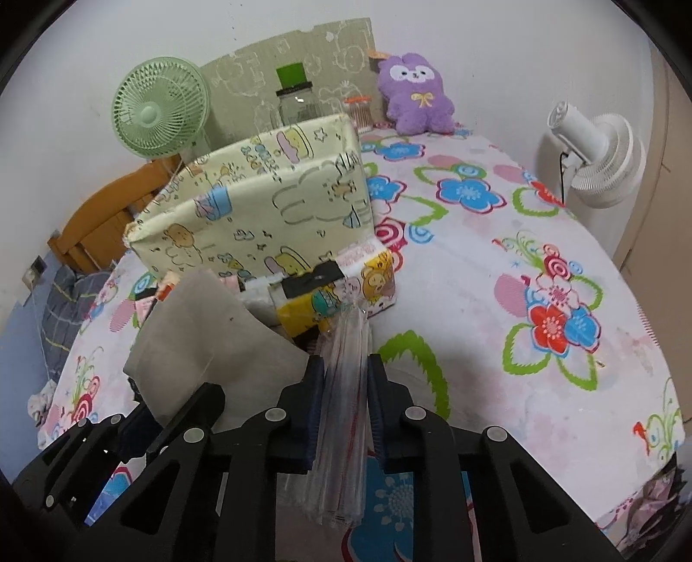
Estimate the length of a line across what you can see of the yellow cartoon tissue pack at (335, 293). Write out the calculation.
True size ~ 7.1 cm
Edges: (279, 321), (393, 265)
Apparent size = sqrt((393 - 279)**2 + (321 - 265)**2) = 127 px
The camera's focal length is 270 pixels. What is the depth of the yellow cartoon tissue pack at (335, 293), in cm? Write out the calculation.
Distance = focal length * true size / apparent size = 270 * 7.1 / 127 = 15.1 cm
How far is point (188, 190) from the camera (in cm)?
24.4
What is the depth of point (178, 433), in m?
0.08
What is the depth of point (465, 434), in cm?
6.9
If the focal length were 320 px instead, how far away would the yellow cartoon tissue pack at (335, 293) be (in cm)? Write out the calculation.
Distance = focal length * true size / apparent size = 320 * 7.1 / 127 = 17.9 cm
